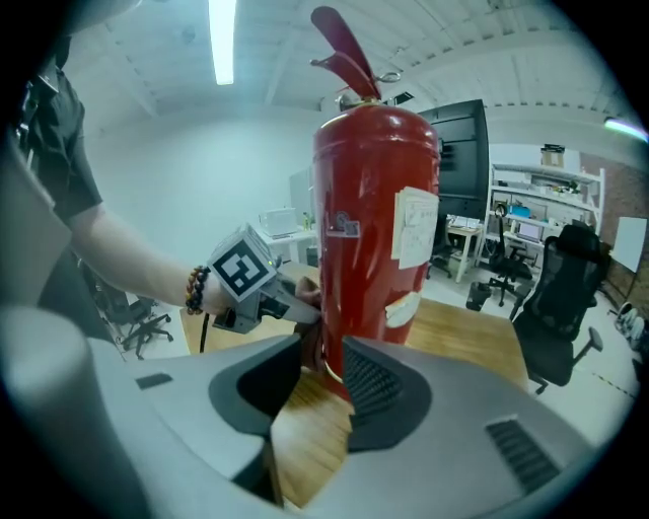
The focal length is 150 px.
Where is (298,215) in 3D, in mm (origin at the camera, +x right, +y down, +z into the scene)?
(-354, -620, 2194)

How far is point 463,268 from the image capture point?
162.1 cm

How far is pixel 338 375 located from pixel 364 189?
0.249 meters

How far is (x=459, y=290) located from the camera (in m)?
1.564

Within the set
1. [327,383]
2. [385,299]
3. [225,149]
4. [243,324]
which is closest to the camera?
[385,299]

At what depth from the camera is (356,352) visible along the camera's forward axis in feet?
0.277

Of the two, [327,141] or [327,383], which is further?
[327,383]

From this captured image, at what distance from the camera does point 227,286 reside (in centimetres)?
16.8

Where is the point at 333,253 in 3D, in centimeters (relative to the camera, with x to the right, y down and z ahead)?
(0.9, -0.3, 13.6)

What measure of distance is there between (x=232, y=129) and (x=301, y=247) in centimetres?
202.4

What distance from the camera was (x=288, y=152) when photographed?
2.061 metres

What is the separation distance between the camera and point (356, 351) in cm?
8.4

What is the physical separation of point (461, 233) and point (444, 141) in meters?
1.497

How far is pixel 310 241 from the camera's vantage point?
2106 millimetres

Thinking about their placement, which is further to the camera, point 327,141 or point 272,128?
point 272,128

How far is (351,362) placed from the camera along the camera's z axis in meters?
0.090

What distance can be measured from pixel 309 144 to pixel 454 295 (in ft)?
9.819

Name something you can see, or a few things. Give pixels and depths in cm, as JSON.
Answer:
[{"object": "extinguisher", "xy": [376, 233], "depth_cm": 10.8}]
